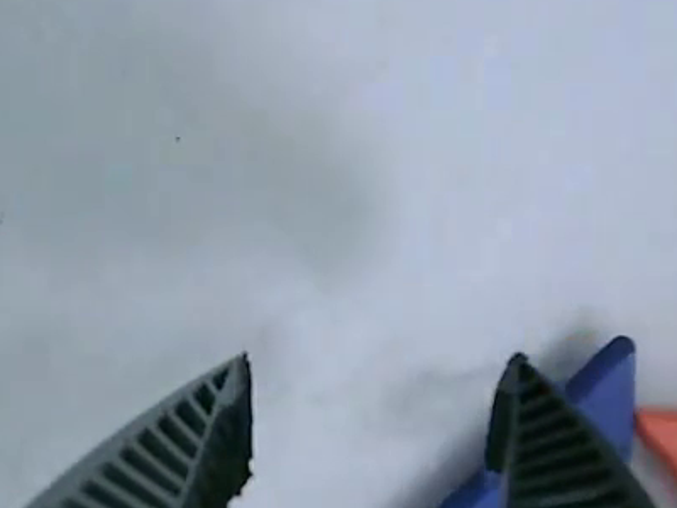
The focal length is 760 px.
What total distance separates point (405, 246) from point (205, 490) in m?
0.071

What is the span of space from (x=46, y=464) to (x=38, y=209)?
4.8cm

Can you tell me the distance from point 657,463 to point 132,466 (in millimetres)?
116

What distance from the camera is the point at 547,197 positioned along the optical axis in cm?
16.0

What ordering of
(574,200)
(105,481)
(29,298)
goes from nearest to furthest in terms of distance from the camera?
(105,481), (29,298), (574,200)

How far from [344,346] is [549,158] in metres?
0.058

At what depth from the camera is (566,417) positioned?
107mm

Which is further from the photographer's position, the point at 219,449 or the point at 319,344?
the point at 319,344

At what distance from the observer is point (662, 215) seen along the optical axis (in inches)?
6.51

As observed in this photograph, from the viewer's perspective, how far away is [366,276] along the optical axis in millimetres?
153

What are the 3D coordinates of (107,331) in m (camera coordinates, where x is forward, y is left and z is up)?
(0.144, 0.044, -0.015)

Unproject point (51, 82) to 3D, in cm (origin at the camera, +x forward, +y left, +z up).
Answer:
(14.2, 5.4, 3.3)

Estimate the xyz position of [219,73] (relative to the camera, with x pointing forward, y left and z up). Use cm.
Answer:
(14.8, 2.3, 3.5)

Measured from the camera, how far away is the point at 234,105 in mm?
148

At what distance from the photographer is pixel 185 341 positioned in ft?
0.480

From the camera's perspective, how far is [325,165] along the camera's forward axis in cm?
15.2

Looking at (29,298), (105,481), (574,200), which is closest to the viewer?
(105,481)

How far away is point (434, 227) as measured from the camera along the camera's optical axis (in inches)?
6.13

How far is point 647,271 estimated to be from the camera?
0.540 feet

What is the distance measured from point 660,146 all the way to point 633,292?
0.102 ft

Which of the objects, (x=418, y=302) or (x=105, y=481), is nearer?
(x=105, y=481)

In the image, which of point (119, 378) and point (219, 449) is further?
point (119, 378)

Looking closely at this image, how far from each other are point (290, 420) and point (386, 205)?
4.7 cm
